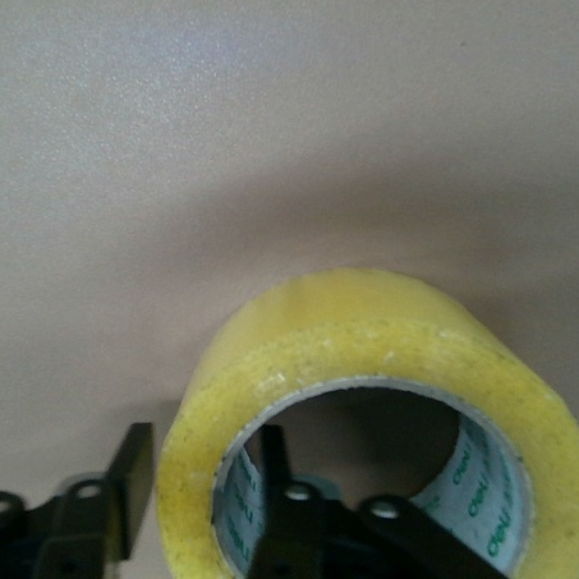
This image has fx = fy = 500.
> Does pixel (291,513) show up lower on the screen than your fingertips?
Yes.
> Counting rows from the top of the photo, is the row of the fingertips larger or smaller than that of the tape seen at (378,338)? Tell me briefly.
The row number is larger for the fingertips.
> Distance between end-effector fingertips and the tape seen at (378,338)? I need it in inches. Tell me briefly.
I estimate 3.1 in.
